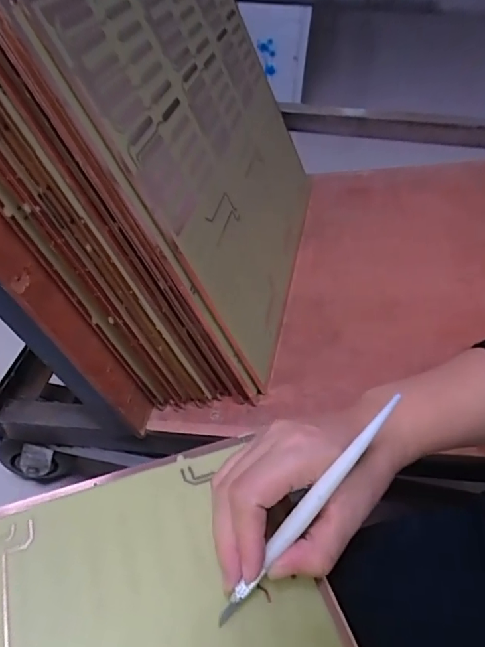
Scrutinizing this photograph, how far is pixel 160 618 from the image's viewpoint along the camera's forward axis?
0.254m

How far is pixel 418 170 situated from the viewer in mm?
871

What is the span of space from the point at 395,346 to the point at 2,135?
481 mm

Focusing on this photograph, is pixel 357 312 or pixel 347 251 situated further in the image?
pixel 347 251

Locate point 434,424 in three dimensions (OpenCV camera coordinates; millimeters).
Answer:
(120, 63, 304)

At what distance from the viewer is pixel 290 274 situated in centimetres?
71.2

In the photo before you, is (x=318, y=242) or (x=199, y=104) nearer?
(x=199, y=104)

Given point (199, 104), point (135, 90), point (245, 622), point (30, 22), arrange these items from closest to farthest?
point (245, 622), point (30, 22), point (135, 90), point (199, 104)

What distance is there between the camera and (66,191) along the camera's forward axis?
0.381 m

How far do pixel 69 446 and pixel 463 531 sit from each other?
48.2cm

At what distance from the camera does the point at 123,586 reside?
261mm

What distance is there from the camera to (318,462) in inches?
9.95

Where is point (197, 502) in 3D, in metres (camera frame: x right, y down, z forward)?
(-0.028, 0.111, 0.296)

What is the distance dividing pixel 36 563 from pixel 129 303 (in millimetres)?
250

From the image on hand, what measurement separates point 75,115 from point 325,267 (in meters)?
0.481

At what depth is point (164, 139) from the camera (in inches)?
17.14

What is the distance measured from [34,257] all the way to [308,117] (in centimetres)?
61.5

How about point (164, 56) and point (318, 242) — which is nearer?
point (164, 56)

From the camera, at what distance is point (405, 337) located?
1.989 ft

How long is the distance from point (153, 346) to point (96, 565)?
0.255m

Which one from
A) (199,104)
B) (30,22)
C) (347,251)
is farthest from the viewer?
(347,251)

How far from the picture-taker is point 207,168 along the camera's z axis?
0.511 m

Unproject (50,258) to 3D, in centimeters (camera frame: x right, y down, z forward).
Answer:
(-17.5, -6.0, 42.0)
